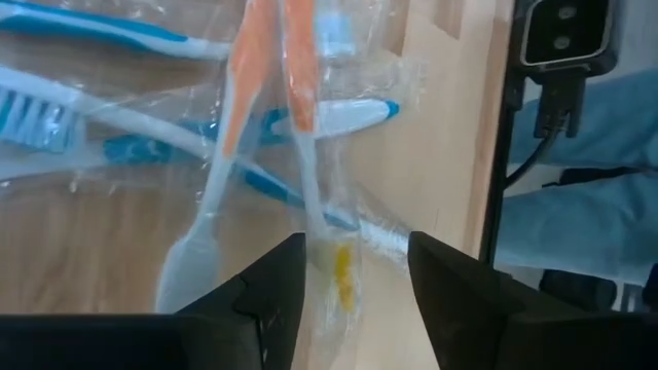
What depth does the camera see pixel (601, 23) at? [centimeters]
Around 18.1 centimeters

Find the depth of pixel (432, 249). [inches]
Around 3.5 inches

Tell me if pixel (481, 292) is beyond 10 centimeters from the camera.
No

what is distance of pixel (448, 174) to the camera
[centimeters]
Around 19.0 centimeters

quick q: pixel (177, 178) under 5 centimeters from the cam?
No

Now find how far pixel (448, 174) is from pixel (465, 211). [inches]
Around 1.2 inches

